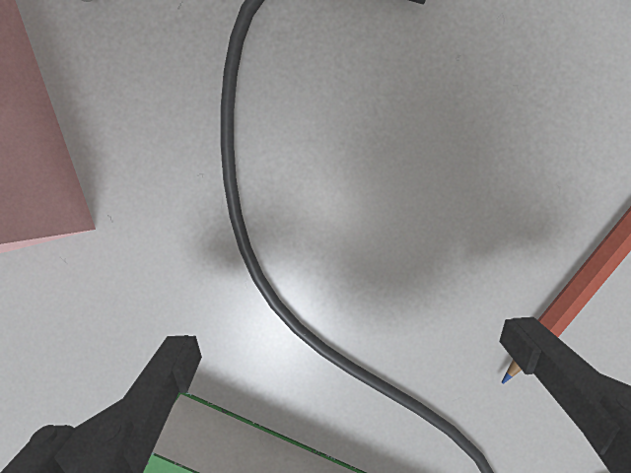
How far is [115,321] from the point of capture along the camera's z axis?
144 millimetres

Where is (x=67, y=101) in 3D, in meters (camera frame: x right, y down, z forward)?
(-0.109, -0.060, 0.130)

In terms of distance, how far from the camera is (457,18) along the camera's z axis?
4.83 inches

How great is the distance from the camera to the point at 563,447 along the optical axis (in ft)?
0.492

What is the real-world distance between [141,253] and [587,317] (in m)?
0.214

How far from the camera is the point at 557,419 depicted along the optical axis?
148 mm

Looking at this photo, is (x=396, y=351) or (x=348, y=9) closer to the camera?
(x=348, y=9)

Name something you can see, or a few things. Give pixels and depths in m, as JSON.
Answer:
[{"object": "pencil", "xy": [585, 282], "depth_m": 0.129}]

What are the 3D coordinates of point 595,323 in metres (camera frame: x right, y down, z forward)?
(0.134, 0.042, 0.140)

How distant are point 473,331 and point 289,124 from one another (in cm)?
13.0

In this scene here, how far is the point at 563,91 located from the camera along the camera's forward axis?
0.126m

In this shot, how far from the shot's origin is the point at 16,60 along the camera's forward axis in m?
0.118

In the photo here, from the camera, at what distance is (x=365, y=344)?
0.471 ft

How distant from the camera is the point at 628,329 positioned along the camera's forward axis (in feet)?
0.461

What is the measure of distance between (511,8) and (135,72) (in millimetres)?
161

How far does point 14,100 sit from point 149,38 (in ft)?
0.185

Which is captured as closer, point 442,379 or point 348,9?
point 348,9
